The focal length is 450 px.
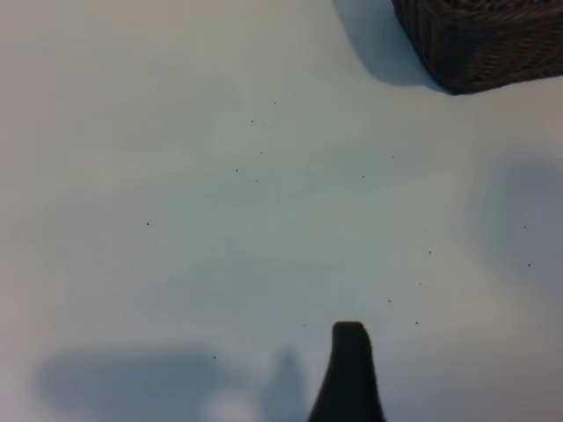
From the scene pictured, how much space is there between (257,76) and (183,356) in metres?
0.20

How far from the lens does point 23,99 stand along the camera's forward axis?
328mm

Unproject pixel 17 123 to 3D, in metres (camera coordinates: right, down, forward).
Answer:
(-0.187, -0.053, 0.318)

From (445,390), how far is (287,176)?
0.15m

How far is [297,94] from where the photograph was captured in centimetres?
32.7

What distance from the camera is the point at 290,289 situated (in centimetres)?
25.5

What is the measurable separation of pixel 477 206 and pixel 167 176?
19.5cm

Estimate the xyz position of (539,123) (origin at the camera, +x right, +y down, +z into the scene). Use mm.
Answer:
(172, -52, 312)

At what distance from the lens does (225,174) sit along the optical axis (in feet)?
0.96

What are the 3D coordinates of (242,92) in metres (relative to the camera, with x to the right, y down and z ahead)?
(-0.032, -0.077, 0.328)

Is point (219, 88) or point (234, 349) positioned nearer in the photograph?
point (234, 349)

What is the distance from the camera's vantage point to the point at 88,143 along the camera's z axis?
30.8 centimetres

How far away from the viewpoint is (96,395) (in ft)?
0.75

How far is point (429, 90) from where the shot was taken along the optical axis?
1.074 feet

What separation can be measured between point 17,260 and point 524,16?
325 millimetres

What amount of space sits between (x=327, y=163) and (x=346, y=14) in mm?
147

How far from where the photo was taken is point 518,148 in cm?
30.2

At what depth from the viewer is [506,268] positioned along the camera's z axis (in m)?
0.26

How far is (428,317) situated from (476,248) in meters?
0.05
